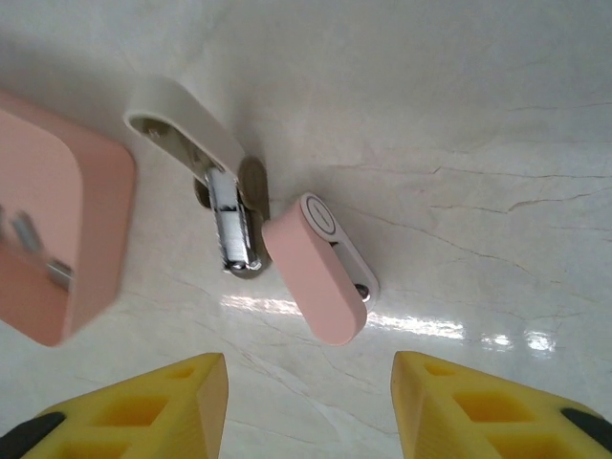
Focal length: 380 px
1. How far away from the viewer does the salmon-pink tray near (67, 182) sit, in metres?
It's about 0.242 metres away.
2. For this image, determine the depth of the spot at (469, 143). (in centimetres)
15.8 centimetres or so.
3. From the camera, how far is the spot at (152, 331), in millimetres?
252 millimetres.
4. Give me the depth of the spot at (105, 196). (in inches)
7.9 inches, roughly.
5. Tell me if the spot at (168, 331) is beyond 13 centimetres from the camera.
yes
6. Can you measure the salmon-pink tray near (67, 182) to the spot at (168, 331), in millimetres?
approx 117 millimetres
